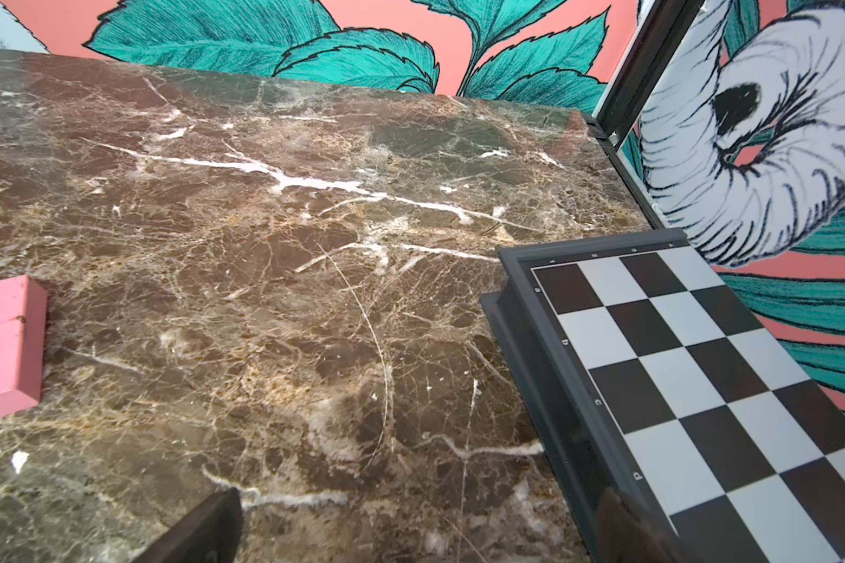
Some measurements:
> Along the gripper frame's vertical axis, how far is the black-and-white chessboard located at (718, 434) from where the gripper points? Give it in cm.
For the arm to point straight at the black-and-white chessboard located at (718, 434), its up/down shift in the end effector's frame is 2.5 cm down.
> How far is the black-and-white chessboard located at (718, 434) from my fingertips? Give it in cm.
Around 13.5 cm to the black-and-white chessboard located at (718, 434).
